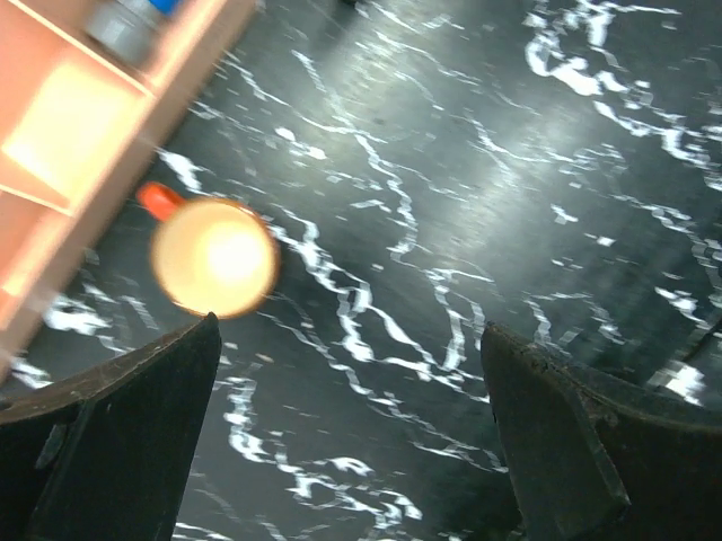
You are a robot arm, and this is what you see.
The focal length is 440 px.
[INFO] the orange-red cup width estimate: 0.067 m.
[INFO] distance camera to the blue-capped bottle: 0.232 m.
